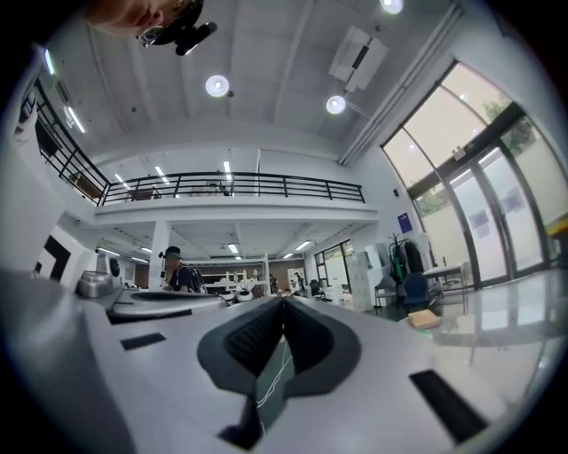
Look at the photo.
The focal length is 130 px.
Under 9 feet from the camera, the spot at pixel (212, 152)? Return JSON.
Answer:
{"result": false}
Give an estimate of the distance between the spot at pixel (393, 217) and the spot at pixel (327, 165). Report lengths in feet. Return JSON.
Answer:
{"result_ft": 8.8}
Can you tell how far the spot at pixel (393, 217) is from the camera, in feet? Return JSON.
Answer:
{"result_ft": 9.8}
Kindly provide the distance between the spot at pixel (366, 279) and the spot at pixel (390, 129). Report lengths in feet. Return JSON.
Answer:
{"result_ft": 15.1}
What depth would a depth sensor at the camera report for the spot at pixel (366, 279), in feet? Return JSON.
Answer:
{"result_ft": 11.4}
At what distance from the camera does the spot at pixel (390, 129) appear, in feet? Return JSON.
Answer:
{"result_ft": 9.2}
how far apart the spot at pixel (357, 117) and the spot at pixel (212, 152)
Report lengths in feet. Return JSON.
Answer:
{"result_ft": 17.8}
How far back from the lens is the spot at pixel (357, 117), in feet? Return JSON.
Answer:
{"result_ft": 11.5}
